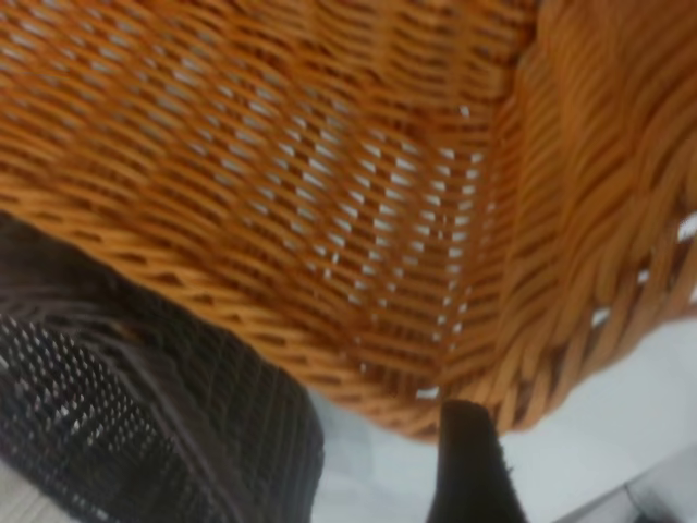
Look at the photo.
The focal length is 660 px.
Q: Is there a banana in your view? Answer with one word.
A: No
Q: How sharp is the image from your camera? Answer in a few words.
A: Somewhat blurry and soft.
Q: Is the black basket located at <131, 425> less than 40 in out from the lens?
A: yes
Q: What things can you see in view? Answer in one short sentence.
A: I can see an orange-brown woven basket, a dark woven basket, a white surface and a black gripper finger.
